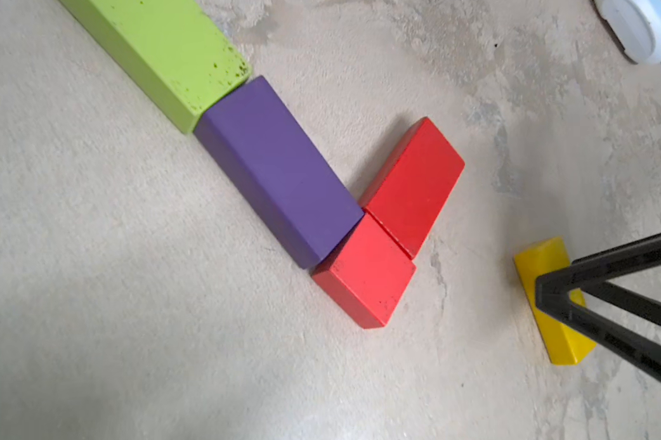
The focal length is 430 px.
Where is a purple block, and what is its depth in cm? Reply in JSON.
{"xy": [250, 134], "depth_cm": 14.6}
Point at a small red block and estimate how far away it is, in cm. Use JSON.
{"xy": [364, 274], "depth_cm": 15.9}
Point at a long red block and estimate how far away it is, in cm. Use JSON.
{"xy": [406, 195], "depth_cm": 18.0}
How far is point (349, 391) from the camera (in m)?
0.162
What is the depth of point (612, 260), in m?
0.191
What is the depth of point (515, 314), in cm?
22.5
